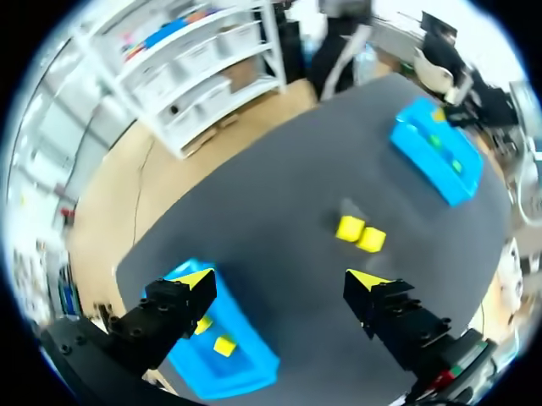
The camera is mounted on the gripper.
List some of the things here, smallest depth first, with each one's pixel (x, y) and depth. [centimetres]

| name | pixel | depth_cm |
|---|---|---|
| yellow cube | [223, 345] | 22.2 |
| yellow cube | [373, 239] | 24.6 |
| yellow cube | [350, 229] | 25.9 |
| white storage box | [157, 84] | 73.4 |
| white storage box | [215, 96] | 109.9 |
| white storage box | [181, 130] | 115.4 |
| cardboard box | [242, 74] | 117.0 |

